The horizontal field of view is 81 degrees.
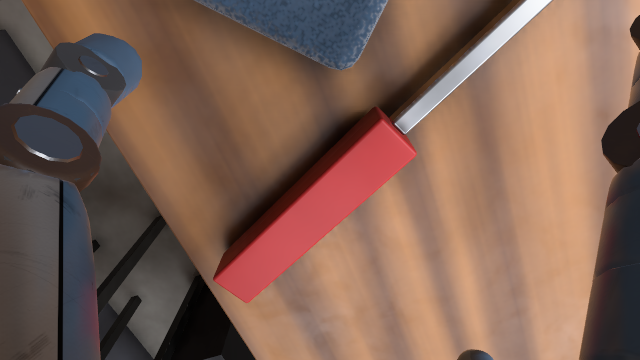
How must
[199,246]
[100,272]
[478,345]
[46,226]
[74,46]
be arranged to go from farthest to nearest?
[100,272] → [478,345] → [199,246] → [74,46] → [46,226]

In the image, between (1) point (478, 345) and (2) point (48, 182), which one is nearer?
(2) point (48, 182)

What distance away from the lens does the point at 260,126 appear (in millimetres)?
214

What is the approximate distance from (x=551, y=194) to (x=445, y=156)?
7.2 centimetres

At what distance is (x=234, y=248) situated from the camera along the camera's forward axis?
0.235m

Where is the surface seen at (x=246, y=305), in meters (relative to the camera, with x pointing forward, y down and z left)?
(0.270, 0.091, 0.053)

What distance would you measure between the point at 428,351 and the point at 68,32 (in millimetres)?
313

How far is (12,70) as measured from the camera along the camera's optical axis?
0.974 m

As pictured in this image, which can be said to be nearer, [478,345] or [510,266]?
[510,266]

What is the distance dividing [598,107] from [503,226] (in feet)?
0.279

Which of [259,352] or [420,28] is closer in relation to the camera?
[420,28]

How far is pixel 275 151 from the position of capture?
0.723 ft

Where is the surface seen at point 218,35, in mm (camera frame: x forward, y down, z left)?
(194, -75, 53)

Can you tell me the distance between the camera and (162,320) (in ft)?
4.668

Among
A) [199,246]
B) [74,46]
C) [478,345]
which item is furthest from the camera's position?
[478,345]

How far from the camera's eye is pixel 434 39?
0.193 meters

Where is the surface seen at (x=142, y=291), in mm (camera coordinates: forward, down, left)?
(1365, 408, 649)

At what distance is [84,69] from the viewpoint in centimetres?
10.5

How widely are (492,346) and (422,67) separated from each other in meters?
0.218

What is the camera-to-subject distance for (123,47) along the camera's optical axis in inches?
5.05

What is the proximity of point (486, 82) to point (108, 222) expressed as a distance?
1325mm

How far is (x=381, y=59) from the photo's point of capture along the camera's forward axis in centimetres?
19.7

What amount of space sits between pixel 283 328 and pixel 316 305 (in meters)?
0.034
